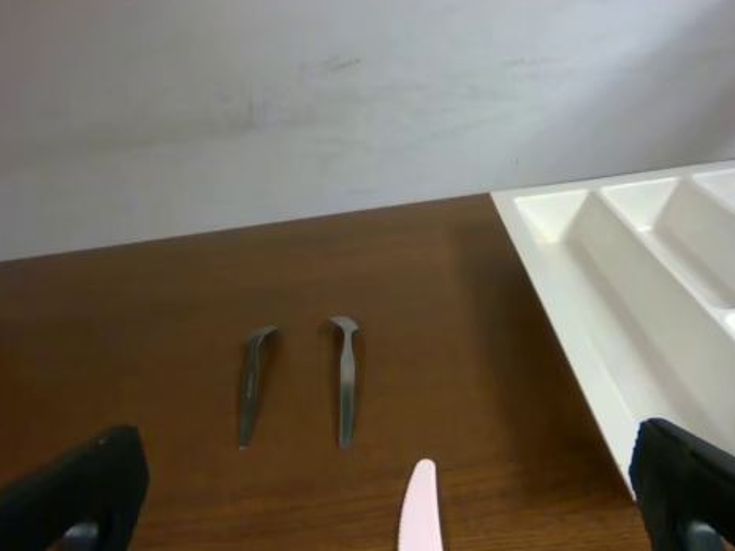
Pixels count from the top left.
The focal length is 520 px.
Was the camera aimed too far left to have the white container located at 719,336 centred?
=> Yes.
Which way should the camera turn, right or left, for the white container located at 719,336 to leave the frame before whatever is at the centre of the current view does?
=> Left.
